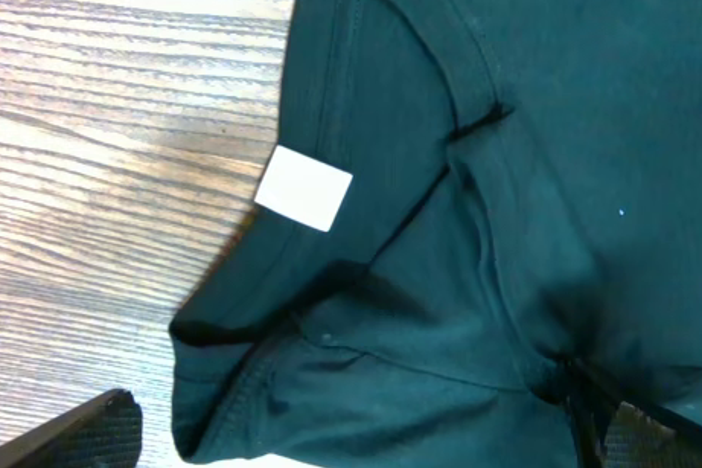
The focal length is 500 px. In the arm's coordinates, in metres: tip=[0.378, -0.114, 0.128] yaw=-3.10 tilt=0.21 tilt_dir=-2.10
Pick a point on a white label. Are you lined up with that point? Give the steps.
White label: pixel (303, 189)
Where the gripper would land: (342, 234)
Offset right in the picture ~ -0.017 m
Offset up in the picture ~ 0.021 m
Picture right, in the arm's axes = (cos(yaw), sin(yaw)) = (cos(-3.10), sin(-3.10)) = (-0.999, -0.042)
Picture up, in the arm's axes = (-sin(yaw), cos(yaw)) = (0.042, -0.999)
Move = offset right * picture right + offset up * picture up = -0.017 * (-0.999, -0.042) + 0.021 * (0.042, -0.999) = (0.018, -0.020) m
Goal = tip + move = (0.378, -0.114) + (0.018, -0.020) = (0.396, -0.134) m
Distance to move = sqrt(0.018**2 + (-0.020)**2) = 0.027 m
Lined up (within 0.02 m)? 0.027 >= 0.02, so no
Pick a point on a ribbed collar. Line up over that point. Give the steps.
Ribbed collar: pixel (475, 83)
Where the gripper would land: (342, 234)
Offset right in the picture ~ 0.058 m
Offset up in the picture ~ 0.067 m
Picture right, in the arm's axes = (cos(yaw), sin(yaw)) = (cos(-3.10), sin(-3.10)) = (-0.999, -0.042)
Picture up, in the arm's axes = (-sin(yaw), cos(yaw)) = (0.042, -0.999)
Move = offset right * picture right + offset up * picture up = 0.058 * (-0.999, -0.042) + 0.067 * (0.042, -0.999) = (-0.055, -0.069) m
Goal = tip + move = (0.378, -0.114) + (-0.055, -0.069) = (0.323, -0.183) m
Distance to move = sqrt((-0.055)**2 + (-0.069)**2) = 0.088 m
Lined up to begin with (within 0.02 m)? 0.088 >= 0.02, so no
